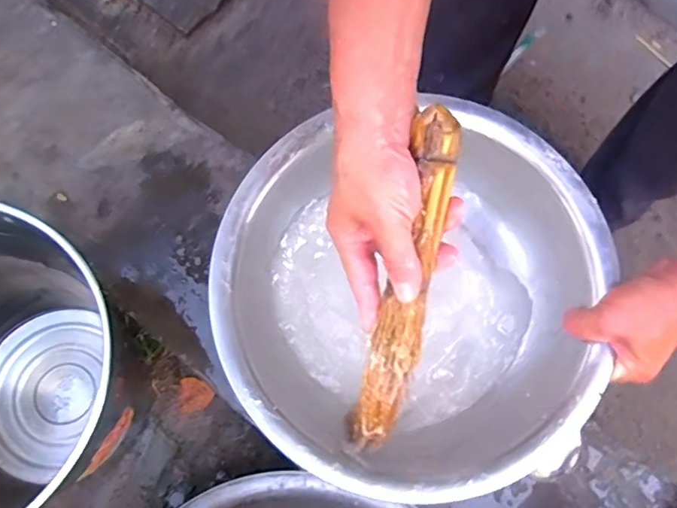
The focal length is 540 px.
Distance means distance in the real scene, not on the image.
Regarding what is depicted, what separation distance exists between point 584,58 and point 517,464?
93.1 centimetres

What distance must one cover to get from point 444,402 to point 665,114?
47.0cm

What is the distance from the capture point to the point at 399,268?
0.332m

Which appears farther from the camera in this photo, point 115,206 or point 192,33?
point 192,33

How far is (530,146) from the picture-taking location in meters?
0.454

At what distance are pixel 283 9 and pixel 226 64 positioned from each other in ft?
0.577

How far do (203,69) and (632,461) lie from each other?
3.123 feet

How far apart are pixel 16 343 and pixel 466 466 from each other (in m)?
0.656

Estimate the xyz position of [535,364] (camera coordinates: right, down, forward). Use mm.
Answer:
(173, 97, 470)

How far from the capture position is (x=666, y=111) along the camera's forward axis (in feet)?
2.182

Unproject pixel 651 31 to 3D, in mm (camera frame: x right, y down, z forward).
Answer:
(626, -445, 1085)

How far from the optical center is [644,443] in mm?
890

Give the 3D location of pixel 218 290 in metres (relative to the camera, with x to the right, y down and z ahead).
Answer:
(-0.094, 0.029, 0.426)

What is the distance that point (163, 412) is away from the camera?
2.496ft

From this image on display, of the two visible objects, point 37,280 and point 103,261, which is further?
point 37,280

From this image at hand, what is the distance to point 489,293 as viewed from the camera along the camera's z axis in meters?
0.499

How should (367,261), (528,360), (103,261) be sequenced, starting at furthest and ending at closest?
(103,261) → (528,360) → (367,261)

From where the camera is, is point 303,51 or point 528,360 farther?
point 303,51

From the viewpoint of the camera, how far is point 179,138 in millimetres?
727

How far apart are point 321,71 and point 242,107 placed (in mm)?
169

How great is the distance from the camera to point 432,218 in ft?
1.086

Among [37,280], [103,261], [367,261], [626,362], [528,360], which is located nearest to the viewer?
[367,261]

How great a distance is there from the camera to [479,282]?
19.77 inches
